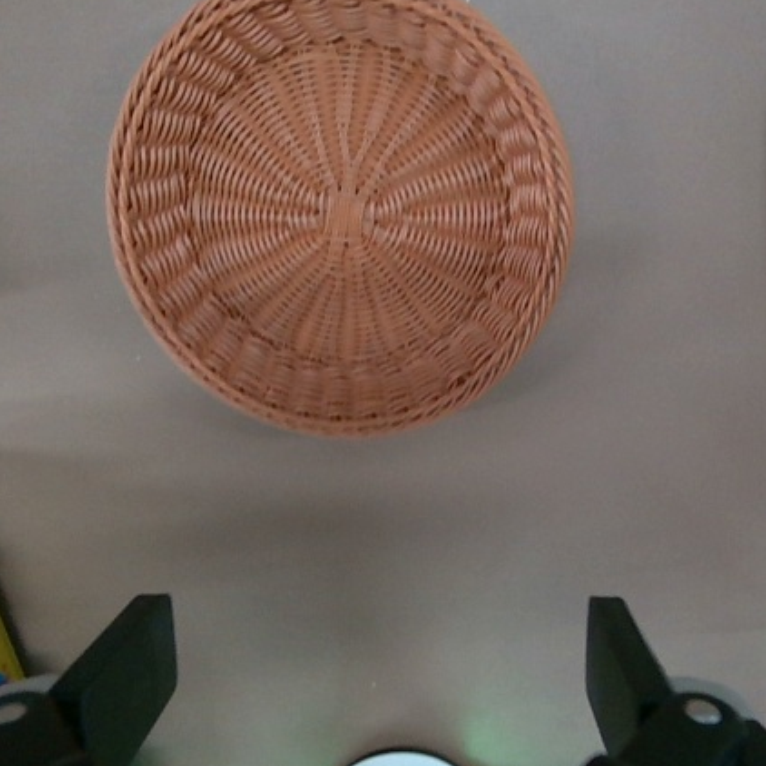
1. Does the basket near (340,193) lie left or right of the jaws?
1) right
2) left
2)
2. For the basket near (340,193), give the up-or-down offset from the gripper's boresight in the wrist image.
1) up by 126 millimeters
2) down by 126 millimeters
1)
3. How much more forward travel do the fingers need to be level with the basket near (340,193)?
1) 549 millimeters
2) 338 millimeters
2)
